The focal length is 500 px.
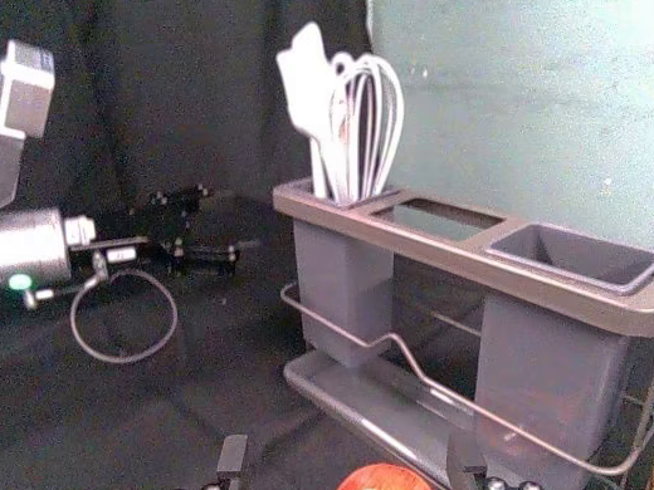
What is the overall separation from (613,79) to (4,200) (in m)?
0.715

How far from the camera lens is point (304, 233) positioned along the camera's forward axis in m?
0.335

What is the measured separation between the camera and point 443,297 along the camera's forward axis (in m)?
0.519

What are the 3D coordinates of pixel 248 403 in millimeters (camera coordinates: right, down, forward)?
(-61, 123, 377)

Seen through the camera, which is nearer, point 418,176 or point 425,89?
point 425,89

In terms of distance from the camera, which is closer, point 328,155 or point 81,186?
point 328,155

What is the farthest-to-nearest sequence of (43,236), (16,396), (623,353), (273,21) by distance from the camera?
(273,21), (16,396), (43,236), (623,353)

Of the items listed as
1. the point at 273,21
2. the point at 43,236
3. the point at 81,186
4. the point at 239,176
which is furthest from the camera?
the point at 239,176

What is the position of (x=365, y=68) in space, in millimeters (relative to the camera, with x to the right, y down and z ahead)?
(22, -101, 287)

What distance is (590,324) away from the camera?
0.204 meters

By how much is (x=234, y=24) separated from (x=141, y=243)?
56.3cm

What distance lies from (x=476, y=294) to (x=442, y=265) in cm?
29.8

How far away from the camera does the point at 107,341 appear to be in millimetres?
462

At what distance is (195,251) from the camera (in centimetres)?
39.6

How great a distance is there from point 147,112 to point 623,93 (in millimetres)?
695

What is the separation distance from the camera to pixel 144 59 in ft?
2.531

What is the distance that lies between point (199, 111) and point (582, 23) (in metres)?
0.588

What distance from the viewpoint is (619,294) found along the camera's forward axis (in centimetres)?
18.7

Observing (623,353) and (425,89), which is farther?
(425,89)

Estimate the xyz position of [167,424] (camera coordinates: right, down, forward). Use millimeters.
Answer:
(-119, 134, 362)

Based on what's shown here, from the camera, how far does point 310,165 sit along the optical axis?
98.8 cm

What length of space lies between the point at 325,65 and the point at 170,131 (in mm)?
585

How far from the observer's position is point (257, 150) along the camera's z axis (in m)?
0.928
